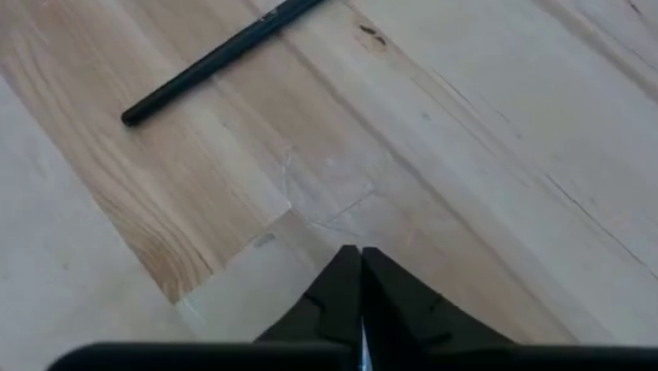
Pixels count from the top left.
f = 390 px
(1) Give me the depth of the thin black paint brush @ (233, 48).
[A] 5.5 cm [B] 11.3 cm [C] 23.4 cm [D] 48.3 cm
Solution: B
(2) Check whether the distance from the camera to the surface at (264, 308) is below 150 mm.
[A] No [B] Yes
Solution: B
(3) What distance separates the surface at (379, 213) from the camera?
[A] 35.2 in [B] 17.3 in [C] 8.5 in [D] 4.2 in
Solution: D
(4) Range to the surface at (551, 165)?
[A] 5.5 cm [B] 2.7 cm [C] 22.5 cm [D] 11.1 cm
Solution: D
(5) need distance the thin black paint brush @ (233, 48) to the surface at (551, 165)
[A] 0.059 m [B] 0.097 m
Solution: B
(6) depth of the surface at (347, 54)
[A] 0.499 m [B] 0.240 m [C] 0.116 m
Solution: C
